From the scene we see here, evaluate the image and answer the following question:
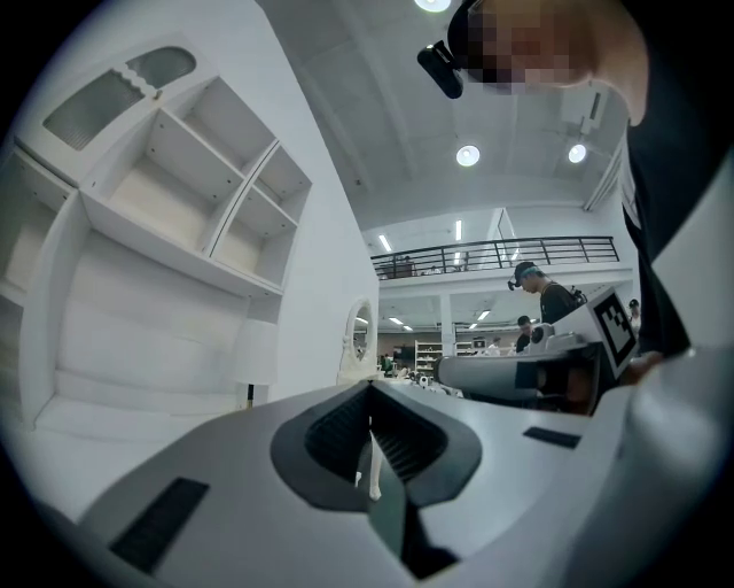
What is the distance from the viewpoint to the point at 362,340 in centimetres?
191.3

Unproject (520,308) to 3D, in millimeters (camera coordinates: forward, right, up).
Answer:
(4136, 4452, -382)

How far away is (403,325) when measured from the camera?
6.171 m

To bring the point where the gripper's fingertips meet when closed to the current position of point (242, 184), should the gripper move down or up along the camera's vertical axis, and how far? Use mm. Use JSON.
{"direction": "up", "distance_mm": 431}

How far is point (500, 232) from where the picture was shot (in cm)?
406.2

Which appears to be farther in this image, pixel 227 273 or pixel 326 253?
pixel 326 253

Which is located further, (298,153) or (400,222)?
(400,222)

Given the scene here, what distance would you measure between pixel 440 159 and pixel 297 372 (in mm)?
5307

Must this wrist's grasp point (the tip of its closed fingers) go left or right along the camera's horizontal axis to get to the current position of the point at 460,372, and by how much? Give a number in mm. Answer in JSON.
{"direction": "right", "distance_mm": 68}

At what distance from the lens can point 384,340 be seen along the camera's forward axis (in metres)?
6.956

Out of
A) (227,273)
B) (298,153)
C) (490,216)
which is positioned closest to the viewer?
(227,273)

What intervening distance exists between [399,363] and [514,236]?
5739mm

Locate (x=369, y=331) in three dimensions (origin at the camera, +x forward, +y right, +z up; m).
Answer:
(1.961, 0.017, -0.414)

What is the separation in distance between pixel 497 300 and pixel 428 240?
288.6cm

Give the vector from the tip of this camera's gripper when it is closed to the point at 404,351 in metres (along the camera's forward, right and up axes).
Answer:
(6.505, 1.415, -2.196)

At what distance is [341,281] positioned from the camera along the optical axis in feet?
4.815

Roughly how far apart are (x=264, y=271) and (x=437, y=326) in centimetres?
635.6

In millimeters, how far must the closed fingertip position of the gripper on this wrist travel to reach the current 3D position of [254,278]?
567

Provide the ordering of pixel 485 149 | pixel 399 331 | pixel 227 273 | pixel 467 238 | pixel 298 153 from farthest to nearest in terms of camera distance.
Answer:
pixel 399 331
pixel 467 238
pixel 485 149
pixel 298 153
pixel 227 273

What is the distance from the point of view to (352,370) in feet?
4.747

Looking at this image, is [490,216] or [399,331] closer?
[490,216]

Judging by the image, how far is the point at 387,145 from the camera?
3.504m

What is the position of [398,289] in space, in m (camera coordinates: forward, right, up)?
(3.879, 0.683, 0.121)

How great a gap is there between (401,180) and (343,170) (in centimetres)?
166.5

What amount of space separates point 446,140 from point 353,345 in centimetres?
491.9

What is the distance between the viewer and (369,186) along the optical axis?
4.619 meters

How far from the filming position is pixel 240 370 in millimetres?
378
